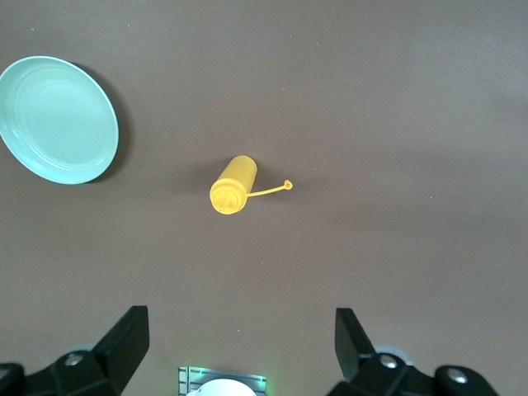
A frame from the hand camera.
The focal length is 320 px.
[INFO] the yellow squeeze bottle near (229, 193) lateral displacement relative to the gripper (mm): left: 32
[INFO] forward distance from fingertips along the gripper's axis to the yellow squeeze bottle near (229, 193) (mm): 236
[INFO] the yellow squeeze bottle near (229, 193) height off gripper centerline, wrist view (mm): up: 40
